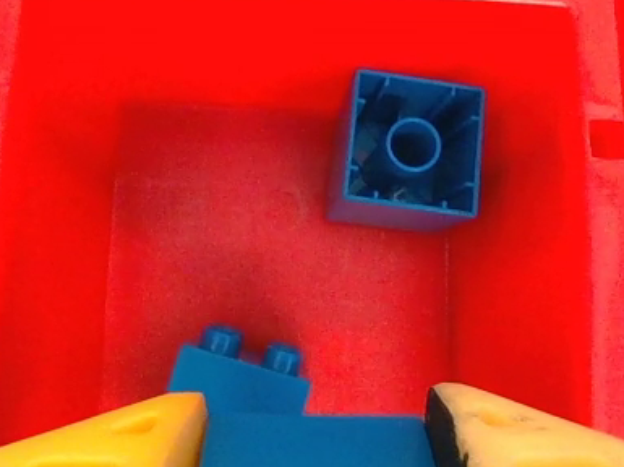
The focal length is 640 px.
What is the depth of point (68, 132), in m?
0.141
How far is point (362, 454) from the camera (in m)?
0.082
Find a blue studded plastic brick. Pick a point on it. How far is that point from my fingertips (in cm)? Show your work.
Where the fingertips would meet: at (312, 421), depth ≈ 9.4 cm
Blue studded plastic brick: at (209, 368), depth ≈ 14.5 cm
Forward = object depth - fingertip depth = 14.5 - 9.4 = 5.1 cm
Right of the fingertips ≈ -2.3 cm
Down from the fingertips ≈ 0.7 cm
Straight-line distance = sqrt(forward^2 + right^2 + down^2) = sqrt(5.1^2 + (-2.3)^2 + 0.7^2) = 5.6 cm
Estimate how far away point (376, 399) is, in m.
0.178
